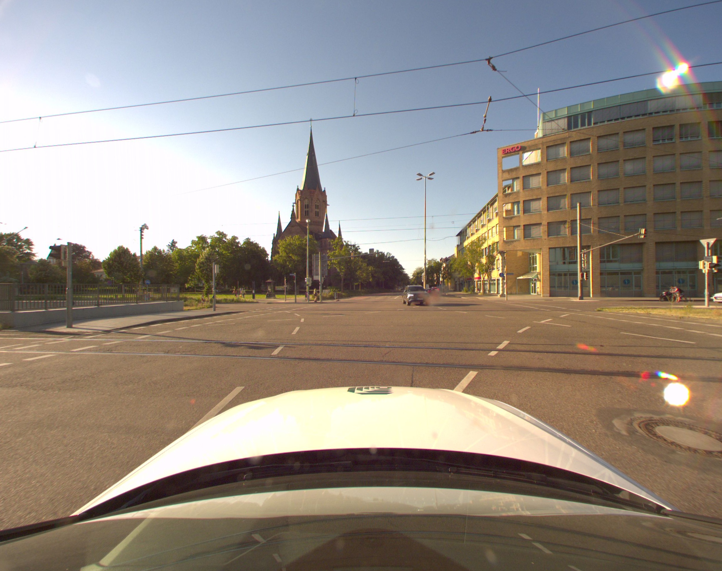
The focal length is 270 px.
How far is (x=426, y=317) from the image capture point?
13.2 metres

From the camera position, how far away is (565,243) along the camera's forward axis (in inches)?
1437

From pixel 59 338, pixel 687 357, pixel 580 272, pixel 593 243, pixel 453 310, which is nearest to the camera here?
pixel 687 357

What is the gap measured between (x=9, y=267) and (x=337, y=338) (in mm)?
93196

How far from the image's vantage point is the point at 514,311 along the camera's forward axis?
15.9 metres

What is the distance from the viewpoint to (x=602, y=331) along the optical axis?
27.6ft

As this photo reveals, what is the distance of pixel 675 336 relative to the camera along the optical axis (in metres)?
7.47

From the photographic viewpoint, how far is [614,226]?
31176mm

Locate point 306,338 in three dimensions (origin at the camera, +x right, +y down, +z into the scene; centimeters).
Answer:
(-177, 160, 806)

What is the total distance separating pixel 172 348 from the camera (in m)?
6.94

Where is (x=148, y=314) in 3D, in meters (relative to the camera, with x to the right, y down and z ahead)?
(-12.52, 1.74, 15.56)

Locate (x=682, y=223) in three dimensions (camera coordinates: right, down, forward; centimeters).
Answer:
(3837, -722, 3276)

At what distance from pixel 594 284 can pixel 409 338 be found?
39581 mm

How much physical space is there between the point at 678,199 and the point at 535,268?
18.8 metres

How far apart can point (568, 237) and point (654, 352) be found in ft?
123

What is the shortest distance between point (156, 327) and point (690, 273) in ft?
179

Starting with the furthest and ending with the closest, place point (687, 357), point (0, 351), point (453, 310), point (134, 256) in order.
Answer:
point (134, 256)
point (453, 310)
point (0, 351)
point (687, 357)

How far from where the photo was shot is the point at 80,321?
39.7 ft

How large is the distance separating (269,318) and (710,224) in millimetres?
50349

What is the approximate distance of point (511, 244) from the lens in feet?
130

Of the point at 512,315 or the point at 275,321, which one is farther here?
the point at 512,315

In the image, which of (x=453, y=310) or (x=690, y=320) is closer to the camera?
(x=690, y=320)

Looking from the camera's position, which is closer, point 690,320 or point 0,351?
point 0,351
